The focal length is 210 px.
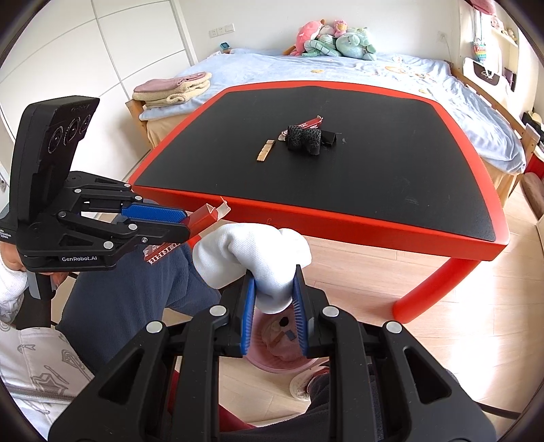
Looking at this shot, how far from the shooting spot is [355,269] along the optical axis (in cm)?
65.8

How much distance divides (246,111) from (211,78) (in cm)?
71.0

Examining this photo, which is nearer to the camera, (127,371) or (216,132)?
(127,371)

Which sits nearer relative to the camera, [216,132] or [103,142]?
[216,132]

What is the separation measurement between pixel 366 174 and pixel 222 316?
263 mm

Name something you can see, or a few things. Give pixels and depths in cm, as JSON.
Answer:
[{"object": "crumpled white wad", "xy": [253, 258], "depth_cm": 10.6}, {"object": "pink bin", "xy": [272, 343], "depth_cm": 55.0}]

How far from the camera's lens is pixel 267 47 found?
1337 mm

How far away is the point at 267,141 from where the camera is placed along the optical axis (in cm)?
34.5

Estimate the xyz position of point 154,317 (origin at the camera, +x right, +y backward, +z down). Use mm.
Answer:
(-175, -254, 145)

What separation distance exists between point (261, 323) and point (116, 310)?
438 mm

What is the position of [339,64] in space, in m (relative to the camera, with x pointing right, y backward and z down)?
(0.385, -0.895, -0.879)

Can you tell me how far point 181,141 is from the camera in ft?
1.393

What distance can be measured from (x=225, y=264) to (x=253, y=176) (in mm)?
197

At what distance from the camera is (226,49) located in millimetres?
1394

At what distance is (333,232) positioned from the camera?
252 millimetres

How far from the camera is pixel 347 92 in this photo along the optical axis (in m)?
0.457

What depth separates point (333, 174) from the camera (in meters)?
0.276

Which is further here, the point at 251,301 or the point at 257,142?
the point at 257,142
